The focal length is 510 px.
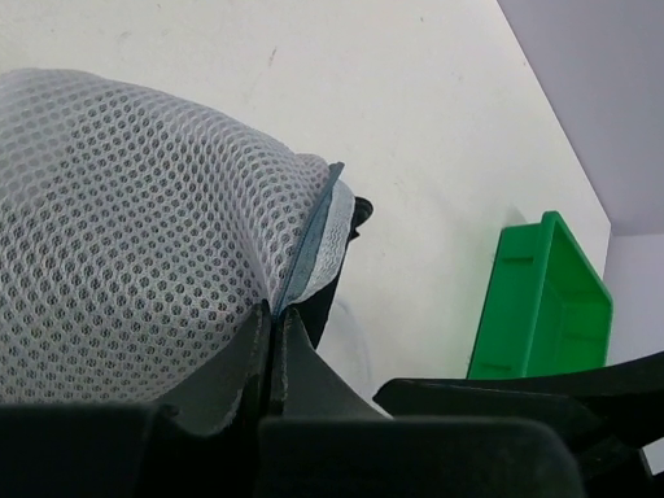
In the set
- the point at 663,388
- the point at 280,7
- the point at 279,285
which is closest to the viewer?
the point at 279,285

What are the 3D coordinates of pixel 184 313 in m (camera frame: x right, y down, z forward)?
(-0.046, 0.020, 0.156)

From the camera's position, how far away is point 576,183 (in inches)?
31.44

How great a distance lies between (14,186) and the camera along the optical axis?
15.6 cm

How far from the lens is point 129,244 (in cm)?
15.9

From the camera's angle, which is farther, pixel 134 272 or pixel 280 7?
pixel 280 7

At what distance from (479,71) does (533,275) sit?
0.764 feet

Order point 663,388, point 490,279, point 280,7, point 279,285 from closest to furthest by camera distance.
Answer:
point 279,285 → point 663,388 → point 280,7 → point 490,279

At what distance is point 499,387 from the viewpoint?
0.183 m

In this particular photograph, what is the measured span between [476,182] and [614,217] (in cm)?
48.3

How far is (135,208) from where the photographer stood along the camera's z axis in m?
0.165

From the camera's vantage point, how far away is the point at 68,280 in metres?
0.152

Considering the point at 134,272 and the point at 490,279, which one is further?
the point at 490,279

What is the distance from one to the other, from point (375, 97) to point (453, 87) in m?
0.135

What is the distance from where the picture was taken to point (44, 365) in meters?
0.150

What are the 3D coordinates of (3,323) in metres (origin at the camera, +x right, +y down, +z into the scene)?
(-0.100, 0.023, 0.147)

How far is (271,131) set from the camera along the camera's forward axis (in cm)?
35.4

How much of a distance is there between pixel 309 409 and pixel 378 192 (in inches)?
14.74

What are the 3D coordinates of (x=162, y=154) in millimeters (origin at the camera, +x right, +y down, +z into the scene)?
(-59, -33, 174)

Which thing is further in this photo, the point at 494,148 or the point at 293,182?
the point at 494,148

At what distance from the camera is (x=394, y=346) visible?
0.454 meters

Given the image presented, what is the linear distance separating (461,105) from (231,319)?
0.461m

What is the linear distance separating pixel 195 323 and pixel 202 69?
212 mm
